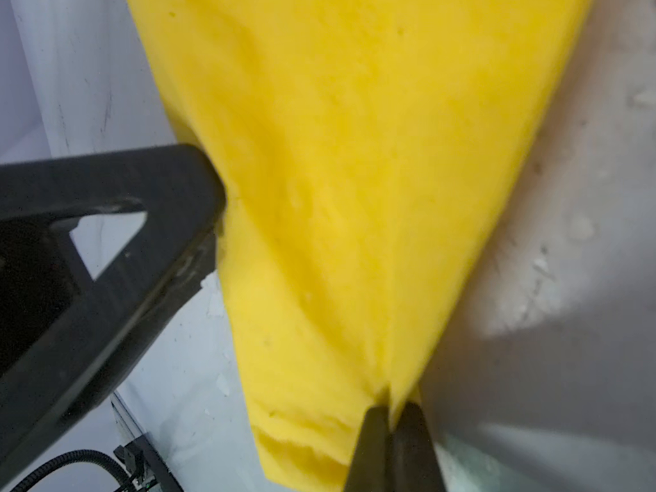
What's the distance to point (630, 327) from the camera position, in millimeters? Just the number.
58
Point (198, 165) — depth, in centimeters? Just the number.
9.2
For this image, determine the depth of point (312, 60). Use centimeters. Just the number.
7.0
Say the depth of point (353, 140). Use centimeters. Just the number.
7.3
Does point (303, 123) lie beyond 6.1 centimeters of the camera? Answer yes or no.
Yes
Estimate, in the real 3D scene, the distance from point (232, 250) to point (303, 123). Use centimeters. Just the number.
4.5
